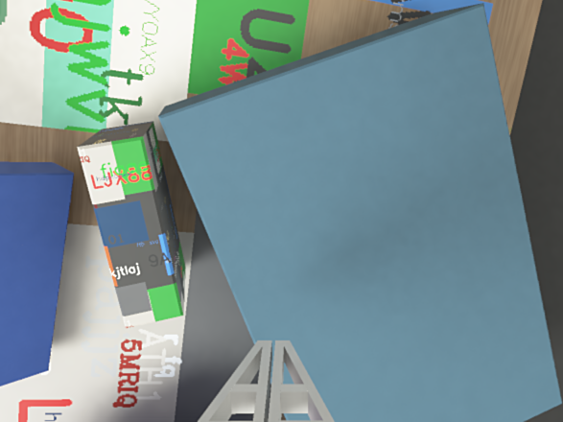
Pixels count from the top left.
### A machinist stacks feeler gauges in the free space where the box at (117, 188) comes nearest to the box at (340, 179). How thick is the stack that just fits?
0.6 centimeters

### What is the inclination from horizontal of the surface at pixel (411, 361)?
0°

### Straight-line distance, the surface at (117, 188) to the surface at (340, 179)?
6.8 centimeters

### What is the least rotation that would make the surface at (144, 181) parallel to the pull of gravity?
89°

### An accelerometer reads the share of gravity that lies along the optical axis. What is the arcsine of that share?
71°

